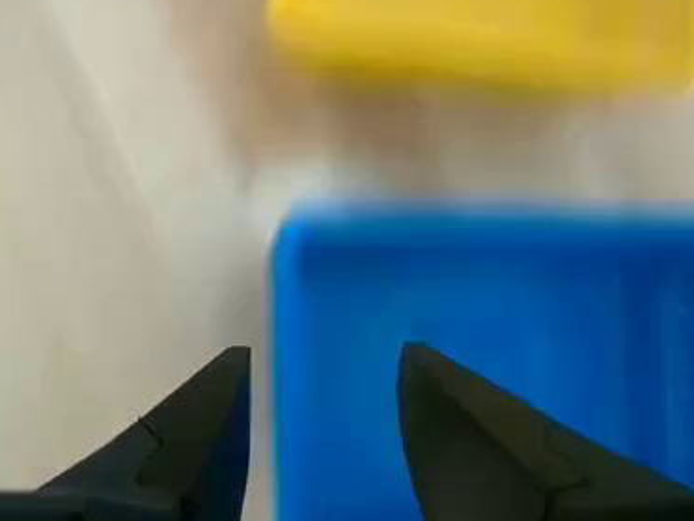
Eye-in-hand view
Which of the image's two halves, right or left, should you print if you want the part of the blue basket seen at x=586, y=303 out of the print?
Options: right | left
-> left
If you covered the left half of this photo with your hand, would most of the yellow basket seen at x=553, y=10 still be visible?
Options: no | yes
-> yes
